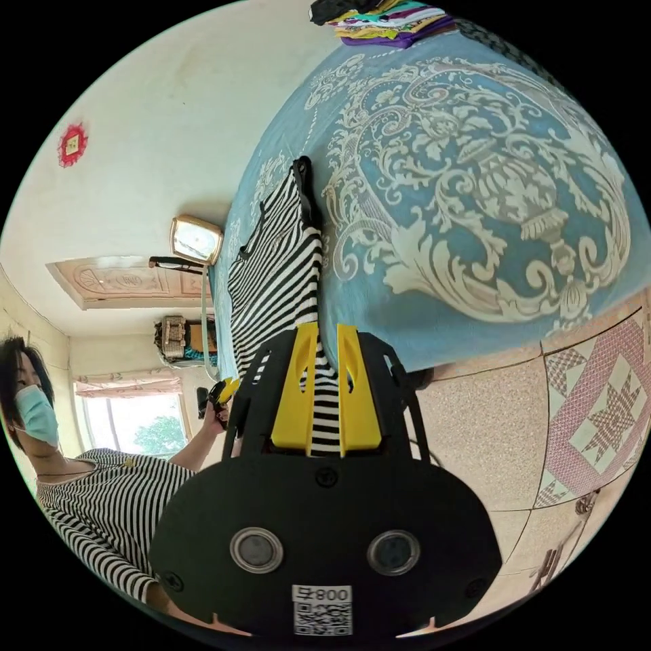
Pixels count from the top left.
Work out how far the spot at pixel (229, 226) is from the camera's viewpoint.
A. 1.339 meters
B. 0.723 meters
B
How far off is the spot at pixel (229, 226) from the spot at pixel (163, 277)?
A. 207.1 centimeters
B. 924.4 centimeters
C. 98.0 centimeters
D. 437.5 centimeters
C
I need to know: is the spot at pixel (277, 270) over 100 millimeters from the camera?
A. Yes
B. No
A
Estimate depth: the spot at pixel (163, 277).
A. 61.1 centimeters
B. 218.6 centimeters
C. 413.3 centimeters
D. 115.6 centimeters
D
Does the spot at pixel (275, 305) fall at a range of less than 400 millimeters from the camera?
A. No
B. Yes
B
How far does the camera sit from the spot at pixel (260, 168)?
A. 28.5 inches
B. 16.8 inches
B
